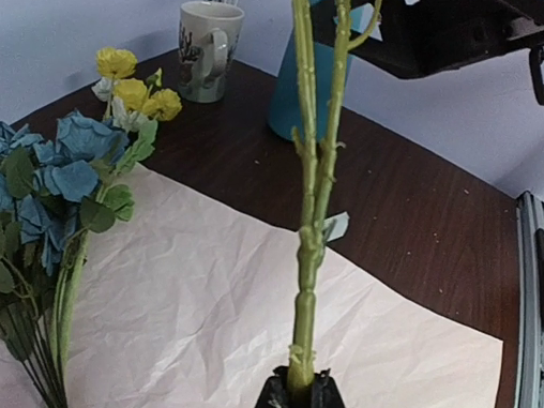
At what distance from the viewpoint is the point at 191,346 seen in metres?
0.26

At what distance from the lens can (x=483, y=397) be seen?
0.24 metres

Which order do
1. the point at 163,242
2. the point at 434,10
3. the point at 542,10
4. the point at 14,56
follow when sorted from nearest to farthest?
the point at 542,10 → the point at 434,10 → the point at 163,242 → the point at 14,56

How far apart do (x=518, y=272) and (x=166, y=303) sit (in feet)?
1.45

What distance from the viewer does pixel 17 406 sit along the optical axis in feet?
0.62

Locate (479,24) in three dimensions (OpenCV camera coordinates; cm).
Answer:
(10.0, -8.9, 14.1)

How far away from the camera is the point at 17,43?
14.36 inches

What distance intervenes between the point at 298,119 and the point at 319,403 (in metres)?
0.42

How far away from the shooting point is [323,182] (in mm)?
103

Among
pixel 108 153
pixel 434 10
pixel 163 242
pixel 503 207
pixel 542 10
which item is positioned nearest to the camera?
pixel 542 10

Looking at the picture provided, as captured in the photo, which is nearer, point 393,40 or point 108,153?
point 393,40

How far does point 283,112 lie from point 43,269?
1.129ft

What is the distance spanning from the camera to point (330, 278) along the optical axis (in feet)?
1.02

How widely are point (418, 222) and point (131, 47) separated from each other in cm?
54.1

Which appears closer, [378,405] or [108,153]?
[378,405]

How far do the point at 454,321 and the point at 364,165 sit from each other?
0.26 meters

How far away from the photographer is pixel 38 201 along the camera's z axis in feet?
0.83

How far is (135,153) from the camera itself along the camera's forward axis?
0.35 metres

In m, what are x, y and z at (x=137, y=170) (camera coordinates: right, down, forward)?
(-0.154, -0.038, 0.392)

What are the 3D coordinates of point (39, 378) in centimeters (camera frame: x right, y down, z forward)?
(-17.0, 12.4, 20.2)

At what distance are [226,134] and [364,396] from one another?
0.36m

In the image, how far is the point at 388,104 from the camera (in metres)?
0.60

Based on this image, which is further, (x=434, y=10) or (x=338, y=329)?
(x=338, y=329)
